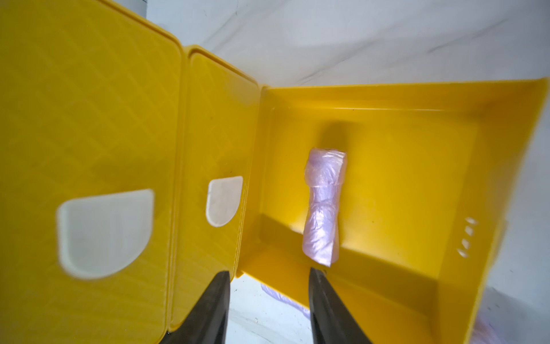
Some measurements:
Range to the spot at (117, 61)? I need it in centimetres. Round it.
From the viewpoint of this photo, the spot at (117, 61) is 8 cm away.
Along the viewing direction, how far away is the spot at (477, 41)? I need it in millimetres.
The spot at (477, 41) lies at roughly 152 mm from the camera.
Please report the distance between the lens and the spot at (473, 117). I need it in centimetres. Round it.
The distance between the lens and the spot at (473, 117) is 15 cm.
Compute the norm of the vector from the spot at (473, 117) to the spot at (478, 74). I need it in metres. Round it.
A string stretched from the spot at (473, 117) to the spot at (478, 74) would measure 0.03 m.
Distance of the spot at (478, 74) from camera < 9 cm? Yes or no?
no
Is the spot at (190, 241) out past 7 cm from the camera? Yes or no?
yes
